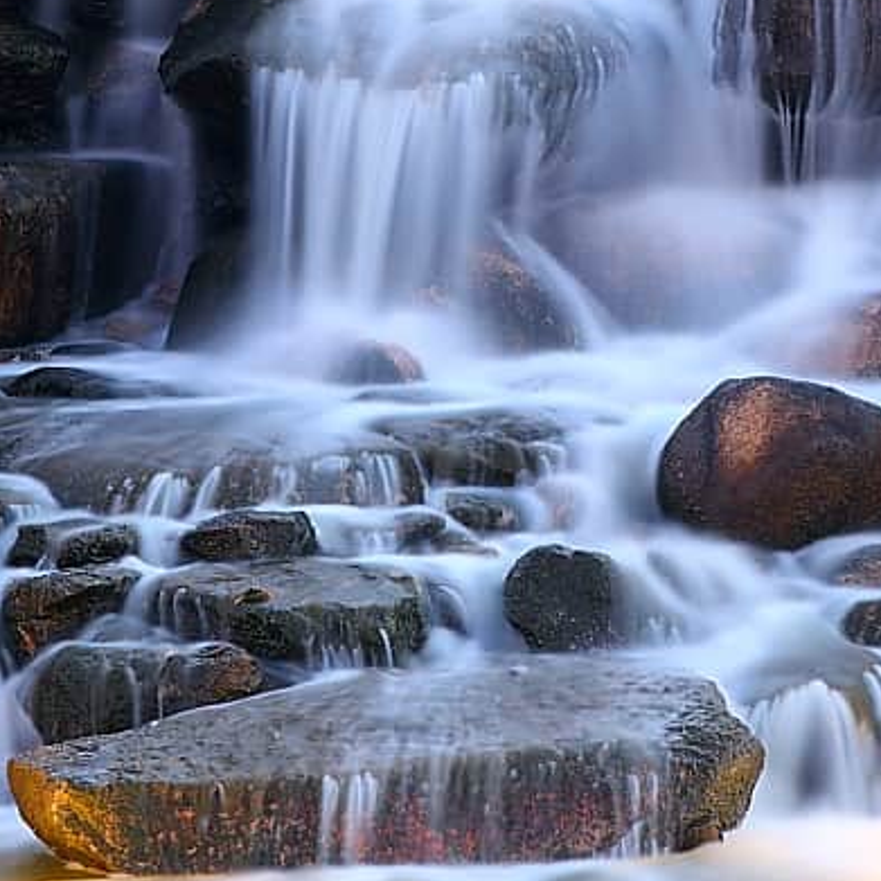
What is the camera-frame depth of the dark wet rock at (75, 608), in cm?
612.5
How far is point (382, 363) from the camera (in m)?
8.391
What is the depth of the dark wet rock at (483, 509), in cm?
707.0
